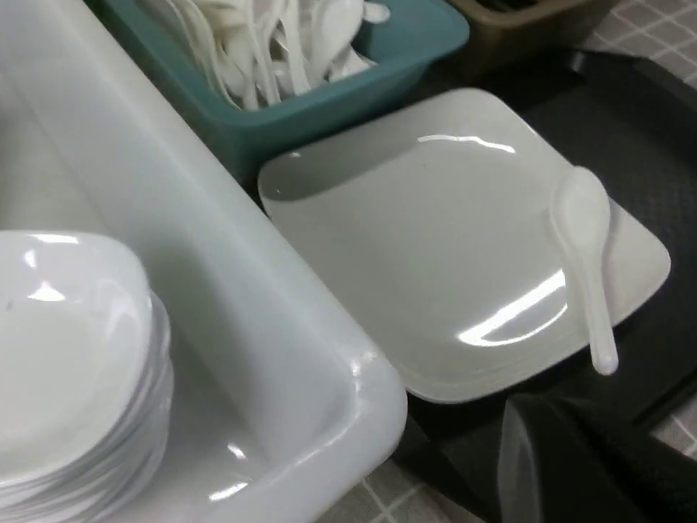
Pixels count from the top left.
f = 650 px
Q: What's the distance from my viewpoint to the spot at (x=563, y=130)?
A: roughly 569 mm
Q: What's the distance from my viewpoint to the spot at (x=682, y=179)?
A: roughly 546 mm
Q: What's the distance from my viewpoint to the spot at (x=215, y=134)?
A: roughly 464 mm
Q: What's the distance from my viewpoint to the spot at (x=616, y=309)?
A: roughly 459 mm
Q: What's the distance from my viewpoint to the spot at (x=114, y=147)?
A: roughly 385 mm
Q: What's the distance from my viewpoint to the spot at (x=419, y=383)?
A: roughly 412 mm
